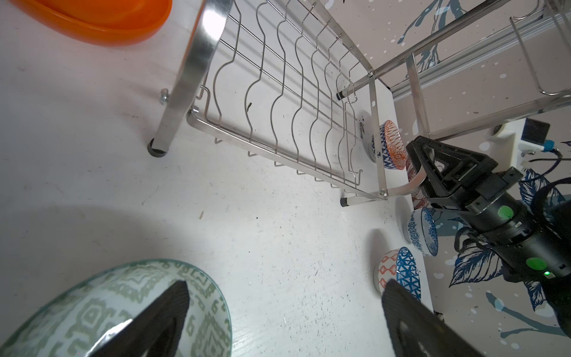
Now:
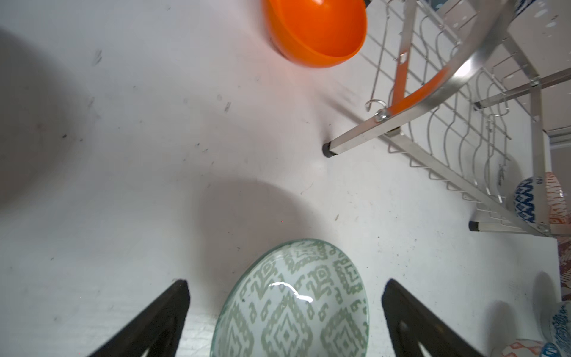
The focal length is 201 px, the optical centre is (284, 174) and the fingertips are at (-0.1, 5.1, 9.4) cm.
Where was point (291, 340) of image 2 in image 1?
out of view
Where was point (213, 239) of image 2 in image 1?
out of view
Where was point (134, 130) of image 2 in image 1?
out of view
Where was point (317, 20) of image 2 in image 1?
out of view
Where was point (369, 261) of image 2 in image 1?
[250, 245]
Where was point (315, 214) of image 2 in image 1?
[170, 221]
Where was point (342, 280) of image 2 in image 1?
[196, 287]
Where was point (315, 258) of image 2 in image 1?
[160, 275]
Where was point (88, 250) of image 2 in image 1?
out of view
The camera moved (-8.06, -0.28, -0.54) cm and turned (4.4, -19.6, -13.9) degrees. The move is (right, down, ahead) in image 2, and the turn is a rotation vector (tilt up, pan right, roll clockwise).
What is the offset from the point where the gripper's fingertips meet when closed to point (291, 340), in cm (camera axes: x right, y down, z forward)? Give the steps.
Match in image 1: out of view, so can't triangulate
Depth by eye ≈ 17.8 cm
Right of the camera ≈ 0.6 cm
Down from the camera ≈ 13.8 cm
Offset = (right, down, depth) − fingertips = (0.6, 13.8, 17.8) − (-0.1, 5.1, 9.4) = (0.7, 8.7, 8.4) cm
Would the fingertips close on that exact spot? no
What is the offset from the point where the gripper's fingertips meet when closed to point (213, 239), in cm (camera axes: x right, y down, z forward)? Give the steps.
Match in image 1: out of view, so can't triangulate
Depth by eye ≈ 17.1 cm
Right of the camera ≈ -6.0 cm
Down from the camera ≈ 5.2 cm
Offset = (right, down, depth) − fingertips = (-6.0, 5.2, 17.1) − (-0.1, 5.1, 9.4) = (-5.9, 0.1, 7.7) cm
Would the fingertips close on that exact spot? no
